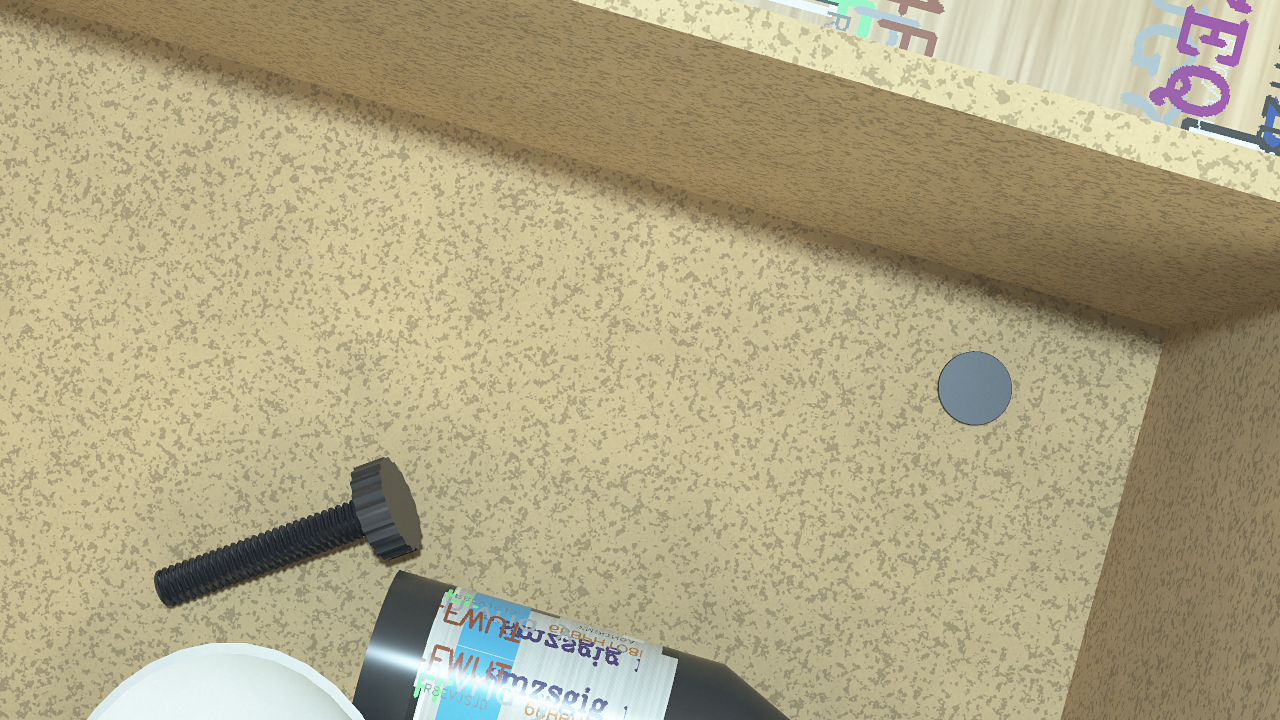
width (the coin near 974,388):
2.2 cm.
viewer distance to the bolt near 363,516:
58.9 cm.
